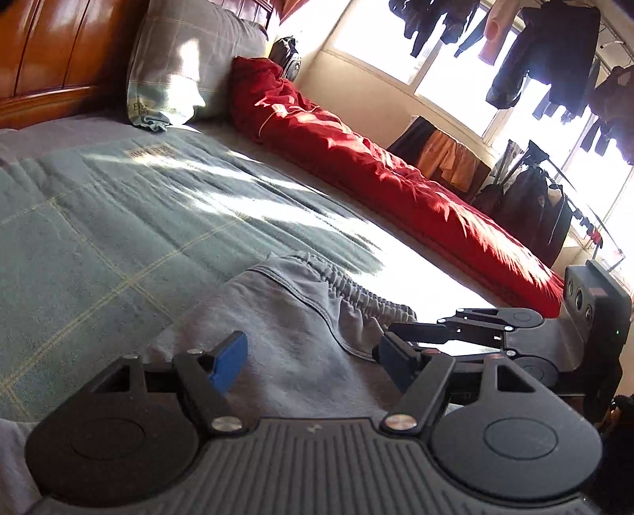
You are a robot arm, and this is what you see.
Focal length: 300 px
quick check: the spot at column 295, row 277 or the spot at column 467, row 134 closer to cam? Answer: the spot at column 295, row 277
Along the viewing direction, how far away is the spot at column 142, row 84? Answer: 44.2 cm
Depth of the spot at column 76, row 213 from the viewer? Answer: 22.5 cm
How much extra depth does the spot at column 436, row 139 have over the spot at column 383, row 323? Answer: 127.9 cm
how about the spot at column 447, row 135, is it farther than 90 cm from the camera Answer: yes
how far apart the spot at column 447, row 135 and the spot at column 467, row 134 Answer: 68.9 cm
